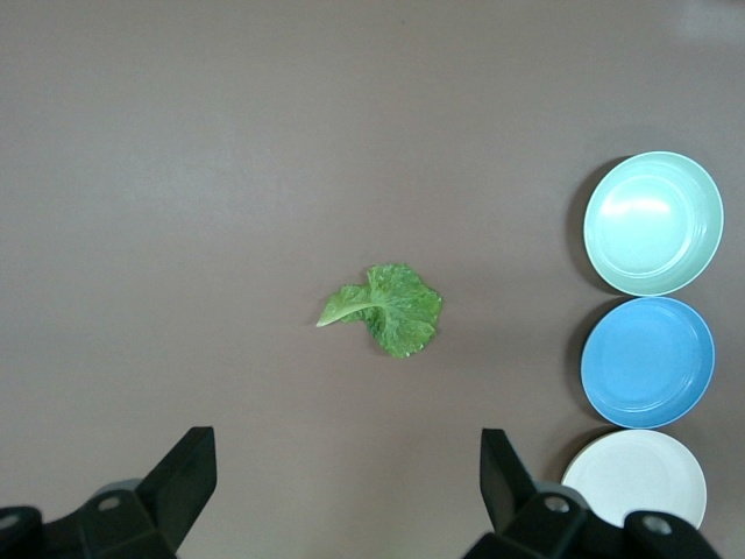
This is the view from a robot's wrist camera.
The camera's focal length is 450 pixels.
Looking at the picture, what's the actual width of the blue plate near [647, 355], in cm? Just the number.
19.7
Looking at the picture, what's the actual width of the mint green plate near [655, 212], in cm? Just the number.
19.1
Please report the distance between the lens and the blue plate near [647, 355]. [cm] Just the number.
66.1
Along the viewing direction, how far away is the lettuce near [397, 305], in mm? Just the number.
625
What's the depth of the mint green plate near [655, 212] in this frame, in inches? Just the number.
24.8
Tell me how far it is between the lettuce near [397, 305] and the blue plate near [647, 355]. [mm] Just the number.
381
